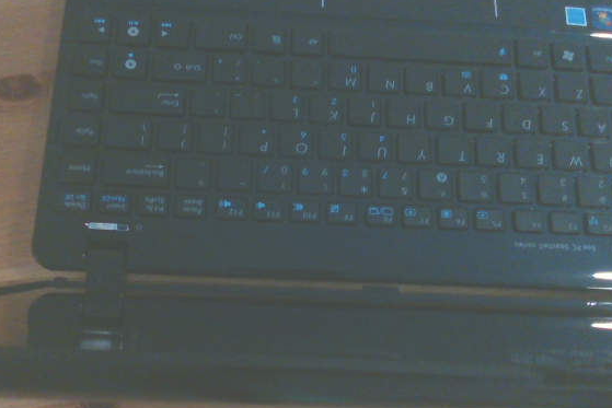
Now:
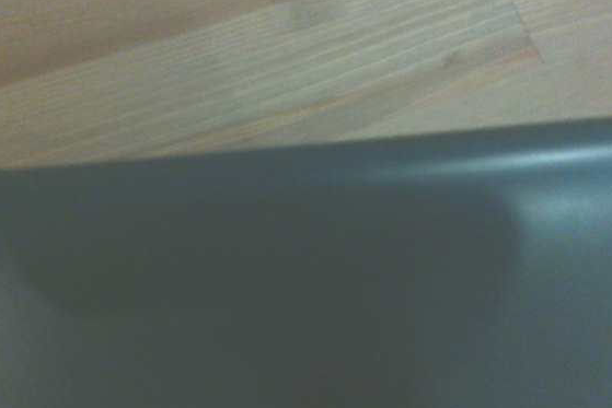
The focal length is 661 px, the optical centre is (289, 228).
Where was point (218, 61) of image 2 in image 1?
out of view
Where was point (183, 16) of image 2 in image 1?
out of view
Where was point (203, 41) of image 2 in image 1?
out of view
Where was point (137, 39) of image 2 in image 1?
out of view
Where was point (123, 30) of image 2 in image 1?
out of view
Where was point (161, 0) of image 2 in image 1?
out of view
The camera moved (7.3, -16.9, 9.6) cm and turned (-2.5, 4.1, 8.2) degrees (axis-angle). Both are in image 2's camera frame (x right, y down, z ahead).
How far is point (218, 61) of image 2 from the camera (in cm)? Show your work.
Same point in image 1: out of view, so can't triangulate
Depth ≈ 26.6 cm
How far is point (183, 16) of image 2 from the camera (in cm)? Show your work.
Same point in image 1: out of view, so can't triangulate
Depth ≈ 26.8 cm
